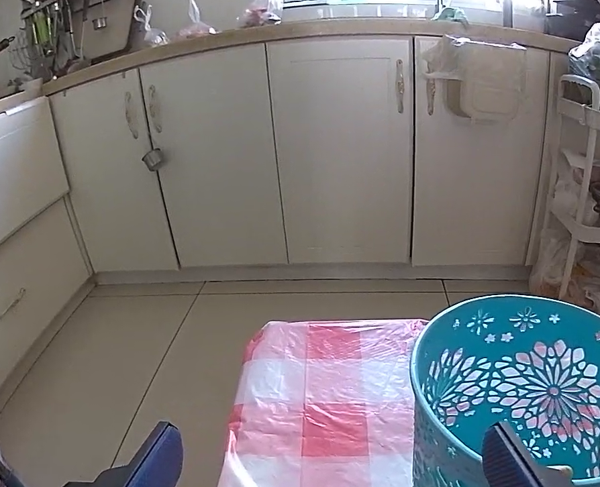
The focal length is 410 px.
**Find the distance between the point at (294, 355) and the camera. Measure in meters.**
0.399 meters or so.

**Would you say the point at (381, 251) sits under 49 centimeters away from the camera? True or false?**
False.

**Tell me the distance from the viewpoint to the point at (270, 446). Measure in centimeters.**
Maybe 30.4 centimeters.

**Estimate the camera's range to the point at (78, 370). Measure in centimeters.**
That's 102.6 centimeters.

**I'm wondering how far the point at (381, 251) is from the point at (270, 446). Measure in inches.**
Just about 37.3 inches.

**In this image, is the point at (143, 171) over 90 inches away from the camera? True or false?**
False.

